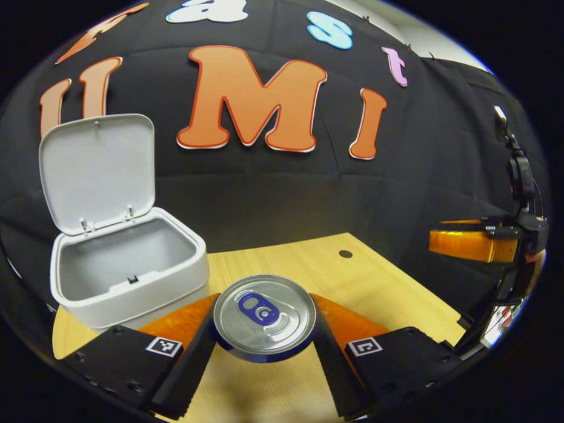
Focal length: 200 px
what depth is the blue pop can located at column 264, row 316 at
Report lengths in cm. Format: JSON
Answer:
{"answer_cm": 10.7}
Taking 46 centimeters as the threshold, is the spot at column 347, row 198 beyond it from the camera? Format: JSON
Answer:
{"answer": true}
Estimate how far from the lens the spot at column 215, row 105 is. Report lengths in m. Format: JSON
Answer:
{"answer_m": 0.359}
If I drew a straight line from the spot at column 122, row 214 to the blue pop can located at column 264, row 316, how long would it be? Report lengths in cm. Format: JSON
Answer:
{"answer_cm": 33.2}
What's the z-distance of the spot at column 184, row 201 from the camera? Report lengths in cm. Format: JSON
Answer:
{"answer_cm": 45.9}
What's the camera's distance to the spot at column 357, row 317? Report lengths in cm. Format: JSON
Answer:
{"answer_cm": 9.8}
